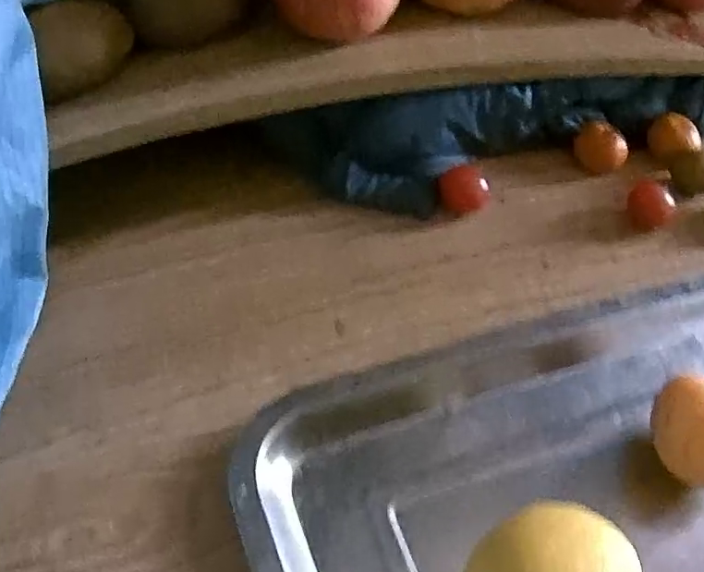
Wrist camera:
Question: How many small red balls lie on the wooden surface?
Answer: Two

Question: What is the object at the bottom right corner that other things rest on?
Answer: It is a shiny metal tray with rounded corners.

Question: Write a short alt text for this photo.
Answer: A wooden surface with a metal tray, small round fruit-like items, and a raised wooden ledge holding more produce.

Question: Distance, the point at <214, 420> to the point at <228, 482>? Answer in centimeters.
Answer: About 3.9 centimeters.

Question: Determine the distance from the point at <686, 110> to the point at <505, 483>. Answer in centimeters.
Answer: About 26.0 centimeters.

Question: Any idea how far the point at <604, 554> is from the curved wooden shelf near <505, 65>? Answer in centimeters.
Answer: About 23.2 centimeters.

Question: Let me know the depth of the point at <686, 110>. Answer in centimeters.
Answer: About 36.4 centimeters.

